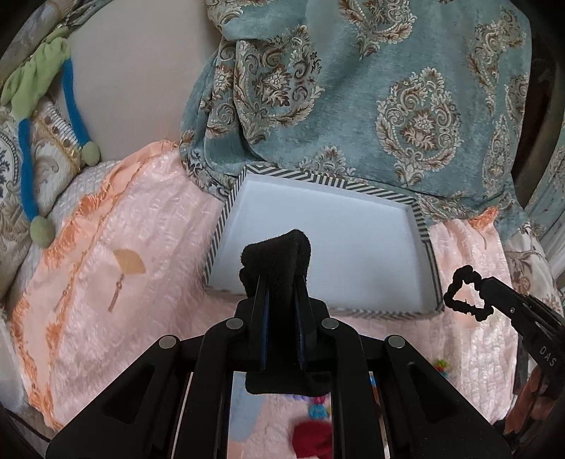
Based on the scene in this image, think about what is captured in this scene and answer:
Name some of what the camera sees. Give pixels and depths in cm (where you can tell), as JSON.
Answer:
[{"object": "black scrunchie", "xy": [464, 295]}, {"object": "striped-edged white tray", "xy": [226, 208], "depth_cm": 30.6}, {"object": "pink bedspread", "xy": [106, 268], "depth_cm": 25.2}]

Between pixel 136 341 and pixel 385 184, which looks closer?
pixel 136 341

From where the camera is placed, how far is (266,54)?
0.903 feet

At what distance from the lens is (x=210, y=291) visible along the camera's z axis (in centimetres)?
23.9

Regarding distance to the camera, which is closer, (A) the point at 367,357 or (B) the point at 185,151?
(A) the point at 367,357

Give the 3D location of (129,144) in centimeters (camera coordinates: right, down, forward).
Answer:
(-40.5, -23.3, 45.2)

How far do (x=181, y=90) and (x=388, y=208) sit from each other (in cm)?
49.2

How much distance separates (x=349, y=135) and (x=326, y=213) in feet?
0.52

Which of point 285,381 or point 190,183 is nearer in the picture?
point 285,381

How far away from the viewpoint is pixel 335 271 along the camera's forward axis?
0.965ft

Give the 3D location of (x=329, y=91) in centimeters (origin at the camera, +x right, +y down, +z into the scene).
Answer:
(8.5, -24.0, 31.1)

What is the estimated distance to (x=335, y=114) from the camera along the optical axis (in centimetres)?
34.4

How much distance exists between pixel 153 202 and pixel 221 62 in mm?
272

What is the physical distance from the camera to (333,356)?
0.210ft

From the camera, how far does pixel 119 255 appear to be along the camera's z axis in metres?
0.27

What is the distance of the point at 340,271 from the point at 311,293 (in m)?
0.06

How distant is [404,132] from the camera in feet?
1.12

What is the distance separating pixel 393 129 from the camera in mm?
340
